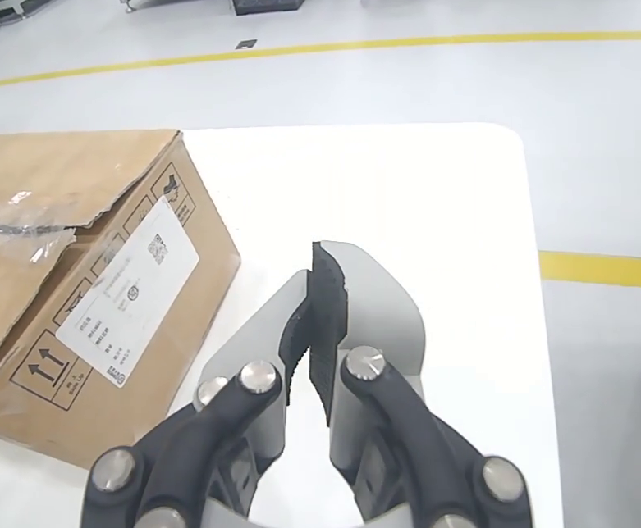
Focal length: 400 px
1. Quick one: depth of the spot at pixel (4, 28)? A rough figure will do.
379 cm
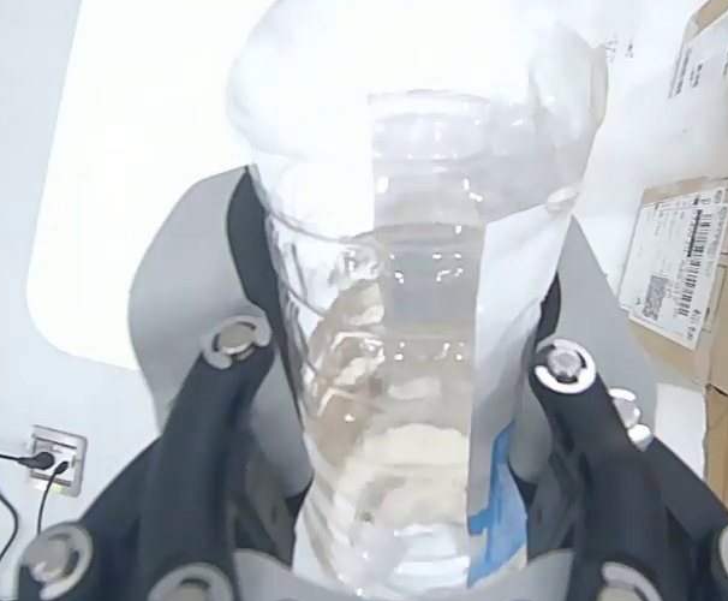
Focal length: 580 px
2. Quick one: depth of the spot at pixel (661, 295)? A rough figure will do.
32 cm
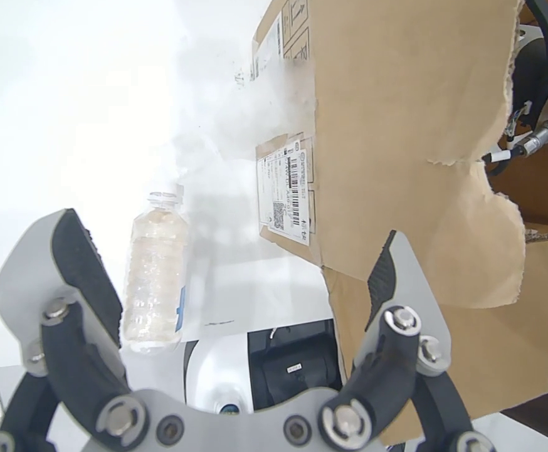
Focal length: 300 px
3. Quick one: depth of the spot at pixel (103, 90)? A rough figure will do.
33 cm
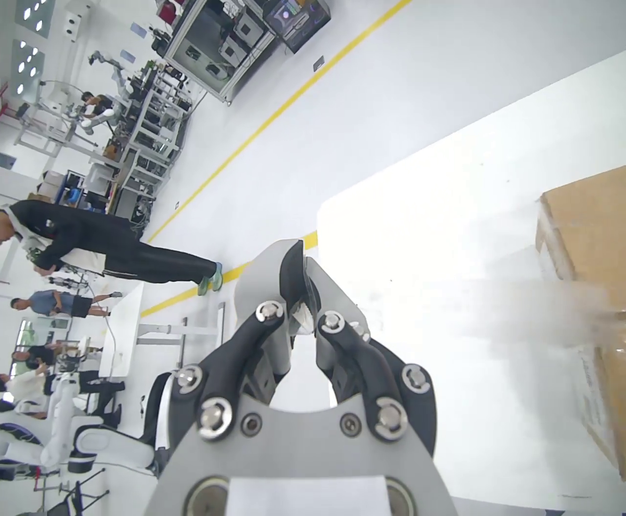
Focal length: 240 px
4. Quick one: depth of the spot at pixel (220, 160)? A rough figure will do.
276 cm
